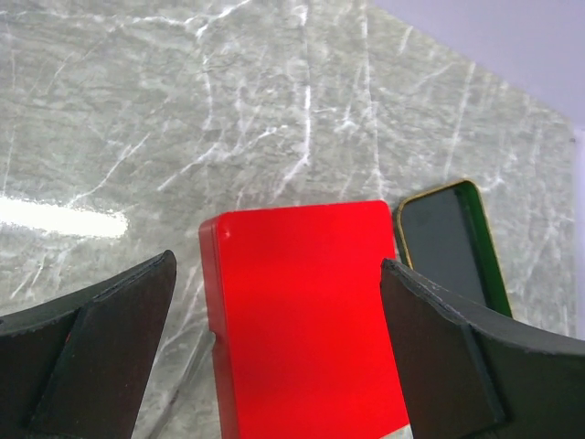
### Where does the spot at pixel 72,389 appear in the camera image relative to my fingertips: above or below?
Below.

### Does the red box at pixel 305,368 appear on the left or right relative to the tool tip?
Right.

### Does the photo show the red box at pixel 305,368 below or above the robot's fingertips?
Below.

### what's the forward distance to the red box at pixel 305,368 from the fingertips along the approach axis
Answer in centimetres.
Approximately 2.5 centimetres.

